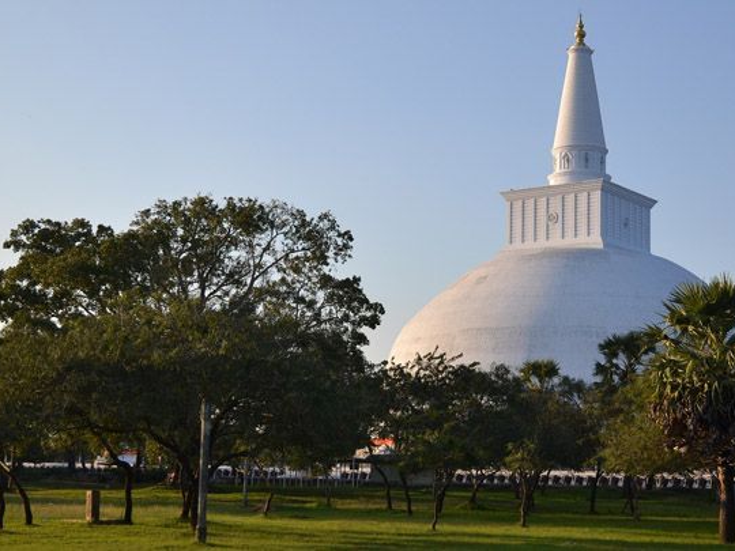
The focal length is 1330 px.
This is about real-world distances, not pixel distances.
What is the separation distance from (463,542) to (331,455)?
17.2ft

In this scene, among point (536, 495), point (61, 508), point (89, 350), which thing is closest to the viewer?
point (89, 350)

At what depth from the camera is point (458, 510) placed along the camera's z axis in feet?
189

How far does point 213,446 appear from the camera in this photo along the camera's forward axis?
136ft

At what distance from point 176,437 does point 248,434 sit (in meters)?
2.94

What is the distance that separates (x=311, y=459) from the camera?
40794 mm

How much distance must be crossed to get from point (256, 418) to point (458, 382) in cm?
2505

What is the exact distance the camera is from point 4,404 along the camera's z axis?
36983 mm

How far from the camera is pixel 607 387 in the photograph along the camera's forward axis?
60.8m

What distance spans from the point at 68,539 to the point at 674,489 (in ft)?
161

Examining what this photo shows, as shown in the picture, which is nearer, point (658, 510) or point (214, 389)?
point (214, 389)

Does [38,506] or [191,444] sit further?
[38,506]

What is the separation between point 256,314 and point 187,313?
524 cm

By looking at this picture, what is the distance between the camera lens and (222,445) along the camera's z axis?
41591 mm

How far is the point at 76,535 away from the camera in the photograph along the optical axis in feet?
116

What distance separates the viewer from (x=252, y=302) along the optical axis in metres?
54.1

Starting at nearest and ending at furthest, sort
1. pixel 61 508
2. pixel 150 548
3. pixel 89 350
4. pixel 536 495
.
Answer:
1. pixel 150 548
2. pixel 89 350
3. pixel 61 508
4. pixel 536 495

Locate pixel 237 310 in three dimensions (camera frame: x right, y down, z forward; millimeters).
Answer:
(-4858, 1325, 50026)

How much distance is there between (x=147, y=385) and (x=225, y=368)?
238cm

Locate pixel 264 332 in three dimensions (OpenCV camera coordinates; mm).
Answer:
(-2884, 1608, 37536)

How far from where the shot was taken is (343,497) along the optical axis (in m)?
69.4

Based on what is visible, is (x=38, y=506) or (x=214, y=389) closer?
(x=214, y=389)

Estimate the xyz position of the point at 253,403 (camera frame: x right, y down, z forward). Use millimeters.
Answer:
(-3169, 3574, 37300)
